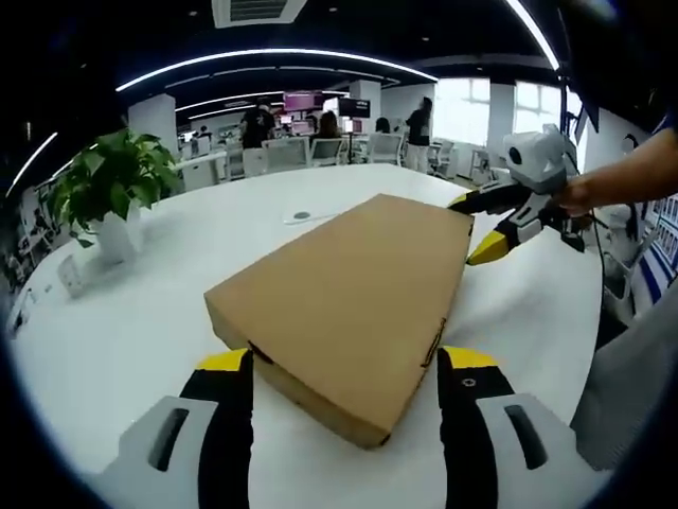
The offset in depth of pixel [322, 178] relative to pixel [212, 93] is -330.9 centimetres.
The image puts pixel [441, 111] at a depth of 462.3 centimetres.
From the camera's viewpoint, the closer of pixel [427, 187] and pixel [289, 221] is pixel [289, 221].
